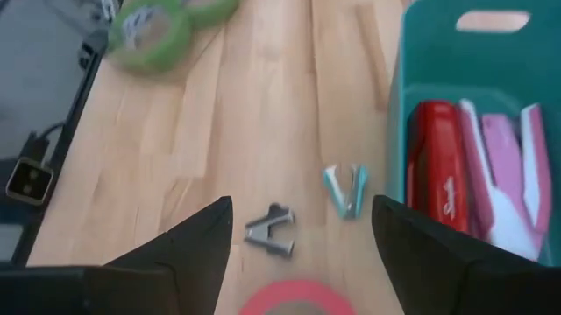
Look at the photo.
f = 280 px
1. Pushing a blind up over this picture from the bottom, which disappears first: the red-pink tape roll or the red stapler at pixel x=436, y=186?
the red-pink tape roll
2. Which way, leftward or rightward in the camera's view, must the red-pink tape roll be slid to knock into the red stapler?
rightward
3. Hit the red stapler from its right side, as seen in the image: would it move toward the picture's middle?
yes
4. If you read the image row by row starting at the bottom edge, which of the red stapler or the red-pink tape roll comes up first?
the red-pink tape roll
